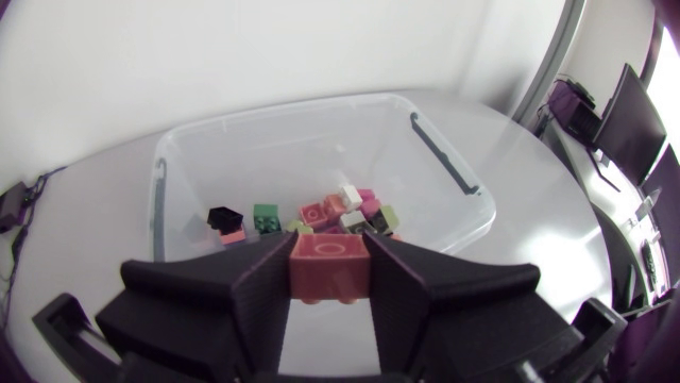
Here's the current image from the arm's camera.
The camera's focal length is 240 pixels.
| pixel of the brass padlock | Not in view. |
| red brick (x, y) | (332, 270) |
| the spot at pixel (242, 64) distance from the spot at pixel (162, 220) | 15.5 inches. |
